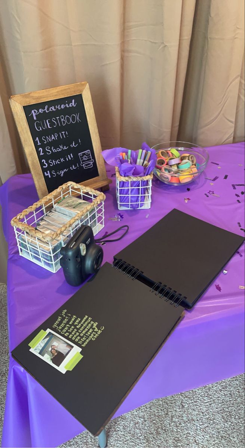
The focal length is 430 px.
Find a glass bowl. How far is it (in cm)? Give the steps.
Pixel: (182, 170)
Opposite edges: (153, 170), (208, 156)
Apparent size = sqrt((208 - 153)^2 + (170 - 156)^2) = 57 px
Real size ≈ 15.5 cm
Distance = focal length * real size / apparent size = 430 * 15.5 / 57 = 116.9 cm
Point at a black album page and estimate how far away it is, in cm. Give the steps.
Pixel: (98, 345)
Opposite edges: (52, 394), (149, 291)
Apparent size = sqrt((149 - 52)^2 + (394 - 291)^2) = 141 px
Real size ≈ 25.3 cm
Distance = focal length * real size / apparent size = 430 * 25.3 / 141 = 77.2 cm
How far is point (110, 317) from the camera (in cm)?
81.0
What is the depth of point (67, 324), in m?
0.796
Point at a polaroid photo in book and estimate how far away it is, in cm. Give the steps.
Pixel: (54, 350)
Opposite edges: (33, 339), (72, 358)
Apparent size = sqrt((72 - 33)^2 + (358 - 339)^2) = 43 px
Real size ≈ 7.6 cm
Distance = focal length * real size / apparent size = 430 * 7.6 / 43 = 76.0 cm
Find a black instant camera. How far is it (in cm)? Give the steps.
Pixel: (80, 257)
Opposite edges: (73, 286), (88, 226)
Apparent size = sqrt((88 - 73)^2 + (286 - 226)^2) = 62 px
Real size ≈ 12.2 cm
Distance = focal length * real size / apparent size = 430 * 12.2 / 62 = 84.6 cm
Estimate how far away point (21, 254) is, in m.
0.944
